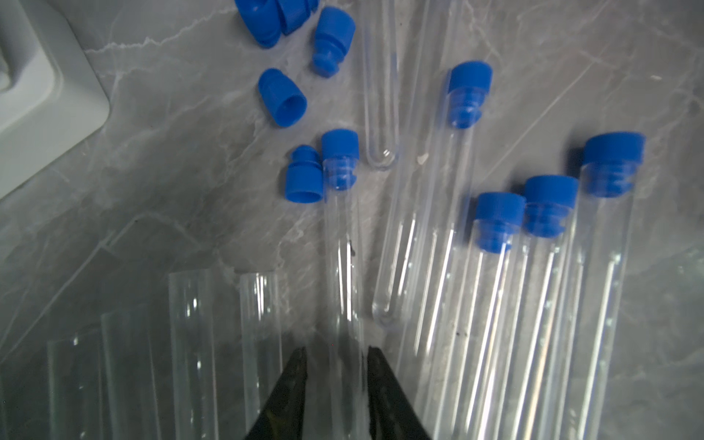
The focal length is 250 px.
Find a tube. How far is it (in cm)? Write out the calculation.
Pixel: (341, 141)
Endpoints: (327, 285), (360, 284)
Apparent size = √((360 - 327)² + (285 - 284)²) = 33 px
Actual size ≈ 1.4 cm
Depth = focal length × actual size / apparent size = 250 × 1.4 / 33 = 10.6 cm
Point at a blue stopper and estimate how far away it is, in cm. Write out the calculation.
Pixel: (284, 99)
Endpoints: (266, 107), (295, 85)
Apparent size = √((295 - 266)² + (107 - 85)²) = 36 px
Actual size ≈ 1.5 cm
Depth = focal length × actual size / apparent size = 250 × 1.5 / 36 = 10.4 cm
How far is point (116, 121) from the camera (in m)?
0.119
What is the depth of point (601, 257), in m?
0.097
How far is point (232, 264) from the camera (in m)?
0.110
